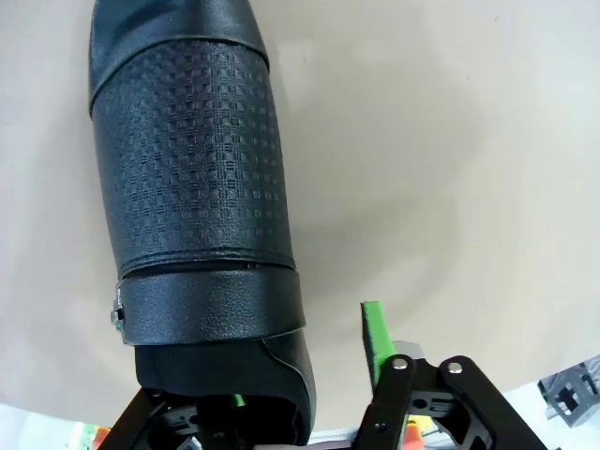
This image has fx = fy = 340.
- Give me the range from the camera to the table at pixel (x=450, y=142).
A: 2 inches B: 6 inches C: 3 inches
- B
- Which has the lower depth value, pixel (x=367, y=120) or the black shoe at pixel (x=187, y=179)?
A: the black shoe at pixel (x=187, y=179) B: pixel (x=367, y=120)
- A
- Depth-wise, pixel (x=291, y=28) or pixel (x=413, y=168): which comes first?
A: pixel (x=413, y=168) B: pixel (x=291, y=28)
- B
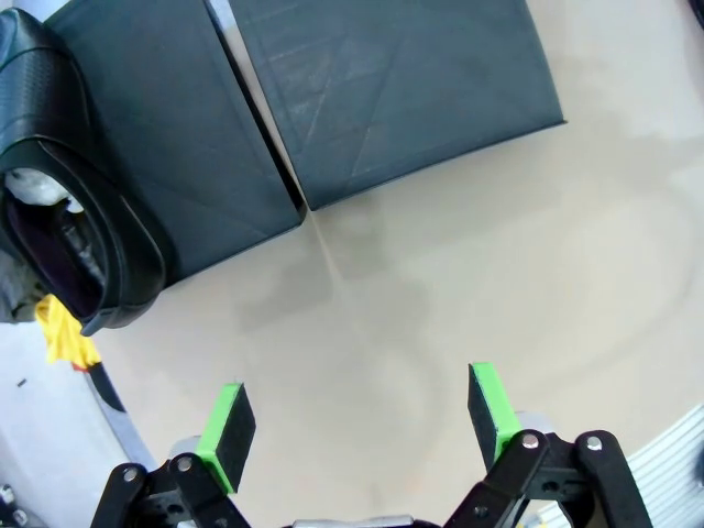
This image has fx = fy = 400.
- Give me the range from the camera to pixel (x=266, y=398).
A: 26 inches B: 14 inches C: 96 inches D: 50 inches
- B
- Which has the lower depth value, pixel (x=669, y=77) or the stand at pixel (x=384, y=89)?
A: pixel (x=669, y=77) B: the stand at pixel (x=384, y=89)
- B
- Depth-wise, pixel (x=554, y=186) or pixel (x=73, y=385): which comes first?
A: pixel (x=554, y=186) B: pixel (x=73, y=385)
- A
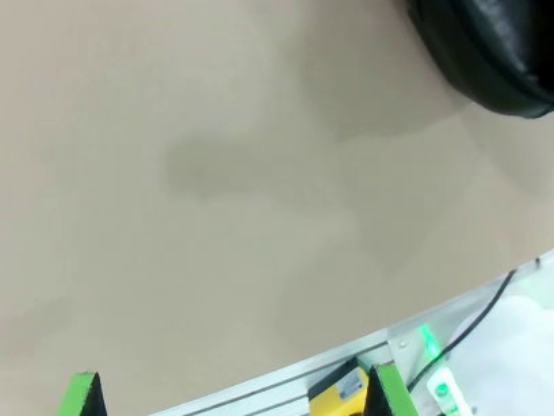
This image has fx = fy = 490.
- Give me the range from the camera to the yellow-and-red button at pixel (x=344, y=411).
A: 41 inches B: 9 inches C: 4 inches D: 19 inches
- D
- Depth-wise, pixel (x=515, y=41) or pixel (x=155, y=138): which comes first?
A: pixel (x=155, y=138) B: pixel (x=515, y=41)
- B
